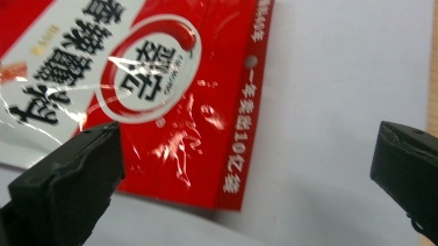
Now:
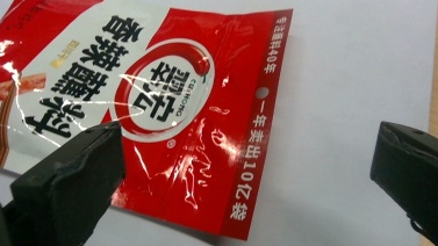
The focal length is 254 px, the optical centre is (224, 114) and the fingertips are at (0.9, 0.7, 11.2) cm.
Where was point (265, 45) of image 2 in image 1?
[252, 14]
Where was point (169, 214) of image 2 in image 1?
[161, 192]
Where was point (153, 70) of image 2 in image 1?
[138, 50]
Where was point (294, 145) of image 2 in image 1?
[288, 114]
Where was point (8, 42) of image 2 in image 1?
out of view
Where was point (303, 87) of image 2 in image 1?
[295, 54]
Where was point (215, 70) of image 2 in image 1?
[202, 44]
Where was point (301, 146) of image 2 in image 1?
[295, 114]
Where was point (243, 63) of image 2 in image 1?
[230, 34]
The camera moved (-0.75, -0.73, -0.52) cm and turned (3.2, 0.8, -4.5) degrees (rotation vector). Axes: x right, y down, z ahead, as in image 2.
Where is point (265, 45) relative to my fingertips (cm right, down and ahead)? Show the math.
Match in image 1: (252, 14)
Lens distortion: small
With the camera's turn undone = (252, 14) rotated by (-3.2, -0.8, 4.5) degrees = (255, 32)
Parallax in y = 32 - 45 = -13 px
Pixels from centre = 32 - 114 = -82 px
Depth = (focal length · move down - pixels from centre · move ahead) / parallax = (254 · (-0.73) - (-82) · (-0.52)) / (-13) = (-185.42 - 42.64) / (-13) = -228.06 / (-13) = 17.5 cm
Right of the camera = (x - centre x) · depth / focal length = (265 - 224) · 17.5 / 254 = 2.8 cm
Down from the camera = (y - centre y) · depth / focal length = (45 - 114) · 17.5 / 254 = -4.8 cm
From the fingertips = (right, down, depth) - fingertips = (2.8, -4.8, 17.5) - (0.9, 0.7, 11.2) = (1.9, -5.5, 6.3) cm
Would the fingertips close on that exact spot? no
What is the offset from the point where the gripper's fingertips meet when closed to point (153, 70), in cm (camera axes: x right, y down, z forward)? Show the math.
Match in image 1: (138, 50)
Lens distortion: small
With the camera's turn undone = (138, 50) rotated by (-3.2, -0.8, 4.5) degrees = (140, 58)
Parallax in x = 140 - 153 = -13 px
Pixels from centre = 140 - 224 = -84 px
Depth = (focal length · move right - pixels from centre · move ahead) / parallax = (254 · (-0.75) - (-84) · (-0.52)) / (-13) = (-190.5 - 43.68) / (-13) = -234.18 / (-13) = 18.0 cm
Right of the camera = (x - centre x) · depth / focal length = (153 - 224) · 18.0 / 254 = -5.0 cm
Down from the camera = (y - centre y) · depth / focal length = (70 - 114) · 18.0 / 254 = -3.1 cm
From the fingertips = (right, down, depth) - fingertips = (-5.0, -3.1, 18.0) - (0.9, 0.7, 11.2) = (-5.9, -3.8, 6.8) cm
Would the fingertips close on that exact spot? no
